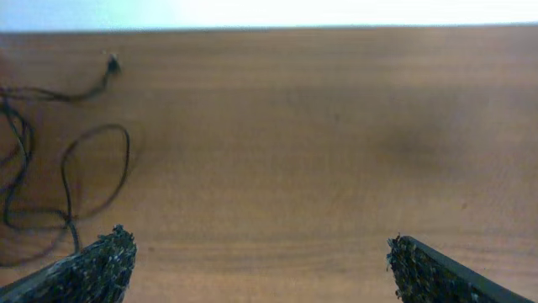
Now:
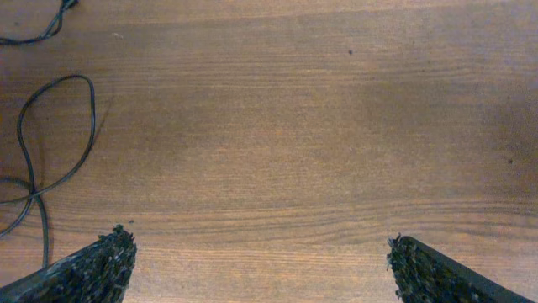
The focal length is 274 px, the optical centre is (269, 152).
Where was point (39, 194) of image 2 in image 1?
[73, 223]
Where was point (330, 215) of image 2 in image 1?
[321, 247]
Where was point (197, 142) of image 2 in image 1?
[211, 184]
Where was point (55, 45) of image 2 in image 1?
[97, 102]
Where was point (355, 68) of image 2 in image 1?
[340, 129]
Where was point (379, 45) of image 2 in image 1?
[359, 112]
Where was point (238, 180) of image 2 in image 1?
[244, 217]
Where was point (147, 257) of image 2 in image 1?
[163, 281]
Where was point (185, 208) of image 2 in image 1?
[199, 239]
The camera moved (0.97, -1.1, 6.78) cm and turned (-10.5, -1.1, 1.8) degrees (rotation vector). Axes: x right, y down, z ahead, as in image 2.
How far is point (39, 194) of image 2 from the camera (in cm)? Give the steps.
In image 1: (73, 223)
Lens distortion: small
Without the rotation = (73, 223) rotated by (10.5, 1.1, -1.8) degrees = (88, 176)
Disparity in x = 88 - 39 = 49 px
Pixels from centre = 88 - 269 = -181 px
Depth = (focal length · move right - pixels from centre · move ahead) / disparity = (274 · 0.97 - (-181) · 6.78) / 49 = (265.78 - (-1227.18)) / 49 = 1492.96 / 49 = 30.5 cm
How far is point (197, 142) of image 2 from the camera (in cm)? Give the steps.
In image 1: (211, 184)
Lens distortion: small
Without the rotation = (211, 184) rotated by (10.5, 1.1, -1.8) degrees = (217, 135)
Disparity in x = 217 - 197 = 20 px
Pixels from centre = 217 - 269 = -52 px
Depth = (focal length · move right - pixels from centre · move ahead) / disparity = (274 · 0.97 - (-52) · 6.78) / 20 = (265.78 - (-352.56)) / 20 = 618.34 / 20 = 30.9 cm
